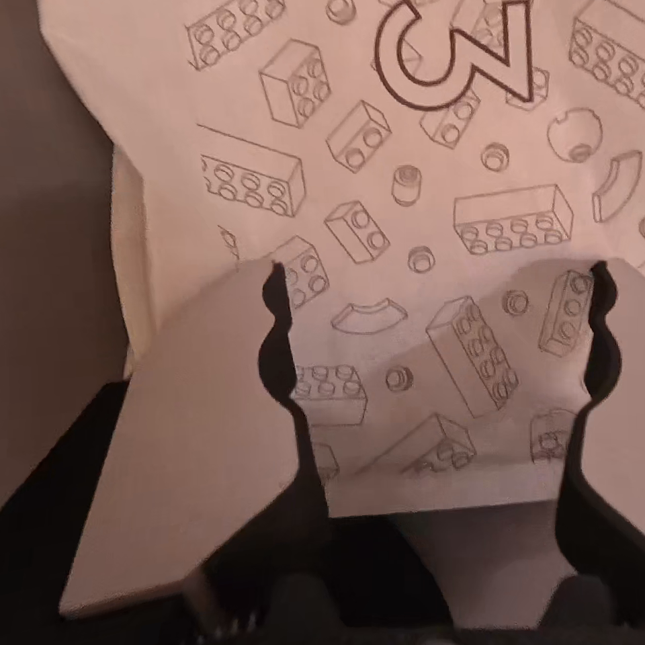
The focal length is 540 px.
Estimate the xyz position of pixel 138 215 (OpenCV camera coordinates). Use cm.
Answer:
(-4.1, -2.6, 14.0)

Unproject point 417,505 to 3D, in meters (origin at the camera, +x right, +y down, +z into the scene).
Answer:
(0.028, 0.050, 0.149)

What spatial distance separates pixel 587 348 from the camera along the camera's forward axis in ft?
0.417

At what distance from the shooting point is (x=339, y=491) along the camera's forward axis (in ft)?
0.490

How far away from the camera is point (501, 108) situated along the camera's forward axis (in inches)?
4.67

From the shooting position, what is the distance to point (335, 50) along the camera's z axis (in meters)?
0.125

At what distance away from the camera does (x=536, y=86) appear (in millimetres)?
115

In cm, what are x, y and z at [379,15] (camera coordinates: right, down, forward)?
(1.5, -7.1, 12.2)

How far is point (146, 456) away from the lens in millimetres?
84

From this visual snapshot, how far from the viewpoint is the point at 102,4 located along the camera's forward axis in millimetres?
123

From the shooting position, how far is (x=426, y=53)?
12.1 centimetres

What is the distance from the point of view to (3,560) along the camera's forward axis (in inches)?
2.91
